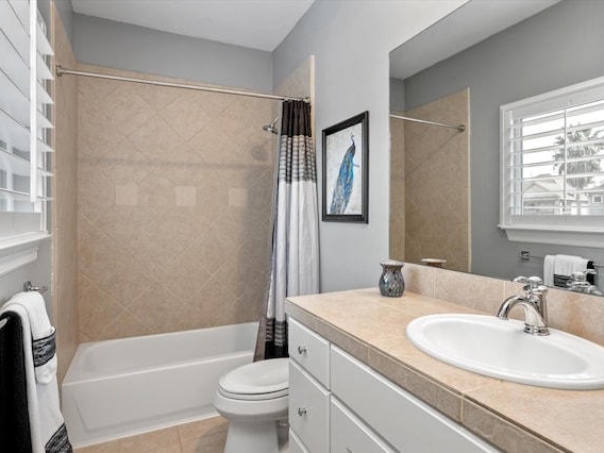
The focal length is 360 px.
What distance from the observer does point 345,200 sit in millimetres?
2072

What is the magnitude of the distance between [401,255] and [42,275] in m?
1.70

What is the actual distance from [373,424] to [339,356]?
218mm

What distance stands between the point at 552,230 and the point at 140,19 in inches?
114

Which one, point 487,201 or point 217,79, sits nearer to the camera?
point 487,201

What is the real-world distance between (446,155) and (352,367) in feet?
3.03

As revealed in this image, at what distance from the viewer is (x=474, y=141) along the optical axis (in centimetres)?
133

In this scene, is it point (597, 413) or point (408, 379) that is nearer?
point (597, 413)

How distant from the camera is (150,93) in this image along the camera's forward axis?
2777mm

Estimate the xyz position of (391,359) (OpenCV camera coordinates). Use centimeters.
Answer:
(22, 32, 88)

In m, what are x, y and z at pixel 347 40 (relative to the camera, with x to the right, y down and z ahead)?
(0.25, -1.04, 2.04)

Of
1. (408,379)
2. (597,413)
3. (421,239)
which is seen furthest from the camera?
(421,239)

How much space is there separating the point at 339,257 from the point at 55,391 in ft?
4.78

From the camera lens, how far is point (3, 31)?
1.00 metres

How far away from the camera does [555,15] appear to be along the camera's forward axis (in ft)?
3.45

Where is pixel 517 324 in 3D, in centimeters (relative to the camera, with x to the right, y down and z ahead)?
(63, 29, 106)

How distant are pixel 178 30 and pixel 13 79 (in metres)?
2.00

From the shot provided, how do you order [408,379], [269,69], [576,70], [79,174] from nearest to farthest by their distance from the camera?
[408,379] → [576,70] → [79,174] → [269,69]

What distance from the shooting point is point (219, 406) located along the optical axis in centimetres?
175

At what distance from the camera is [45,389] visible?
1.17 meters

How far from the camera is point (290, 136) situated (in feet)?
7.86

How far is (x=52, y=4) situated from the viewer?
1.81m

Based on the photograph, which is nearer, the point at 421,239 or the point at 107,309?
the point at 421,239
